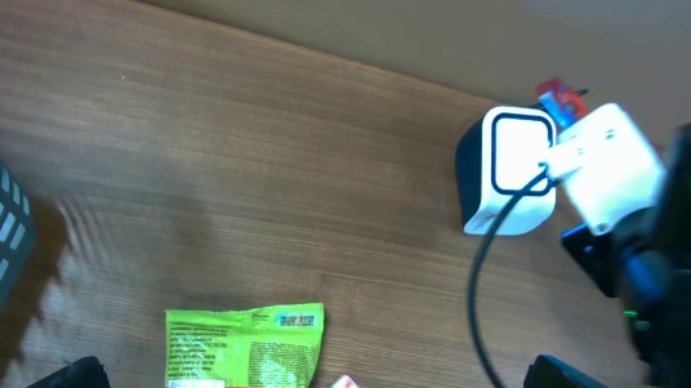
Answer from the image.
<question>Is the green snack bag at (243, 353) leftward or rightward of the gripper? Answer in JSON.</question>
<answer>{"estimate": "left"}</answer>
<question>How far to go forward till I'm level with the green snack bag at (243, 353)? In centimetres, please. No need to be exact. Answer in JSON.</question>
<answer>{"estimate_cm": 21}</answer>
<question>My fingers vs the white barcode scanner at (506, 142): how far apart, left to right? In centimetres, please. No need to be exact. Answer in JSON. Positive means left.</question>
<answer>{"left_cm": -19}</answer>
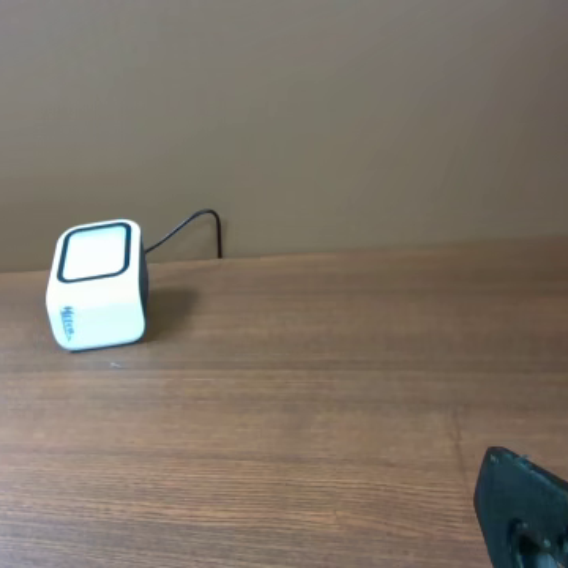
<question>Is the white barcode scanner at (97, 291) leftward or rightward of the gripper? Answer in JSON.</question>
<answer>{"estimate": "left"}</answer>
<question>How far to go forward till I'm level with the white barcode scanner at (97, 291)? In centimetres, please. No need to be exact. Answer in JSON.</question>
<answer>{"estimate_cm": 36}</answer>
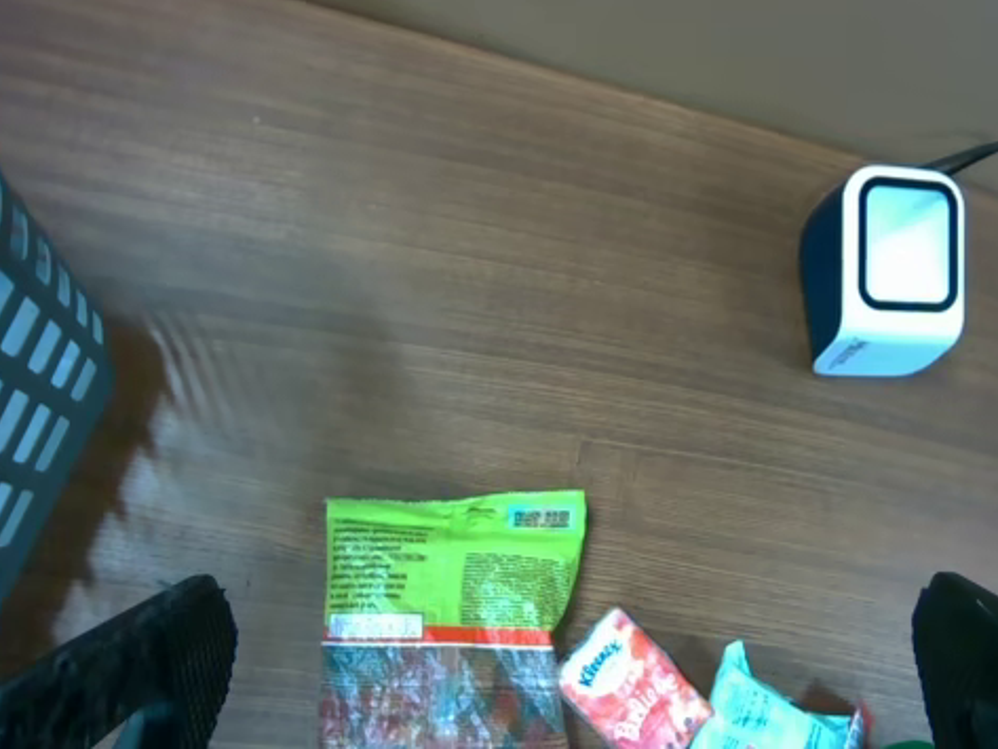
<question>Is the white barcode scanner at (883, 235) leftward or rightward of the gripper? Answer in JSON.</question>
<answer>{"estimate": "right"}</answer>
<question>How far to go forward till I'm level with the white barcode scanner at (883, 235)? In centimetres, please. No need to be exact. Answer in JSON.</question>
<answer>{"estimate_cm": 35}</answer>
